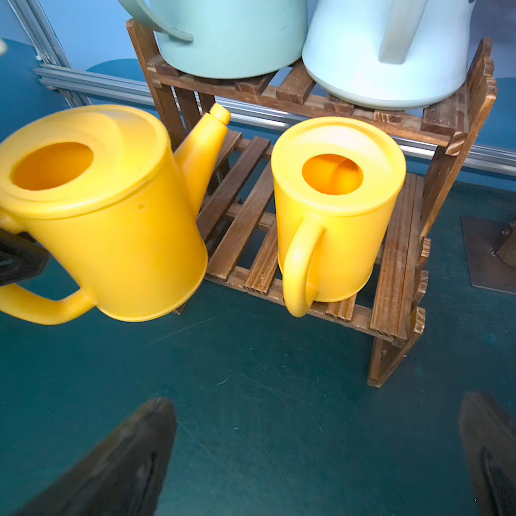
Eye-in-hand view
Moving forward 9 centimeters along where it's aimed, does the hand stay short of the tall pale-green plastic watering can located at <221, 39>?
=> yes
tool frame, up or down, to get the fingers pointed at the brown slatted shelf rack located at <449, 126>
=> The gripper should go up.
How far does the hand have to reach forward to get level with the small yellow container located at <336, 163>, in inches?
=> Looks like 6.3 inches.
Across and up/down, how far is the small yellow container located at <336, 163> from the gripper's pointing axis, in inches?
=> Move 0.7 inches to the right and 1.8 inches up.
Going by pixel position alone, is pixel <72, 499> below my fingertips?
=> Yes.
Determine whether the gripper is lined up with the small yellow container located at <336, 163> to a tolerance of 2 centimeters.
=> no
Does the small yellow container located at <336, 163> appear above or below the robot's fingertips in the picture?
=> In the picture, the small yellow container located at <336, 163> is above the robot's fingertips.
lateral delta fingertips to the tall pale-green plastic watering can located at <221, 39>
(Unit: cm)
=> That's 7.0 centimeters to the left.
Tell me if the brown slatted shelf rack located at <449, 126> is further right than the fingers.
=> yes
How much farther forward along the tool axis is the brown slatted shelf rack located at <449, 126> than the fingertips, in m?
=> 0.187 meters more.
